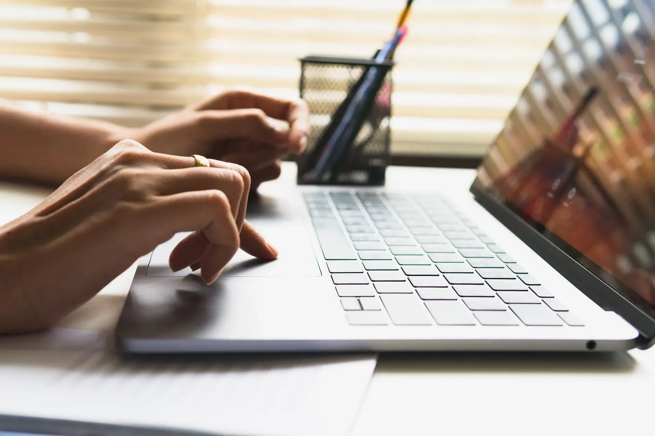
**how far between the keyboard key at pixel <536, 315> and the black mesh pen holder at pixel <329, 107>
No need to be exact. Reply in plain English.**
Measured point to point, the keyboard key at pixel <536, 315> and the black mesh pen holder at pixel <329, 107> are 252 millimeters apart.

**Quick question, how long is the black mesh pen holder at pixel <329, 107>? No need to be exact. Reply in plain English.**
Measured end to end, the black mesh pen holder at pixel <329, 107> is approximately 85 millimeters.

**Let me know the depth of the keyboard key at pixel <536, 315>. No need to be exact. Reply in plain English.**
Measured from the camera, the keyboard key at pixel <536, 315> is 322 millimeters away.

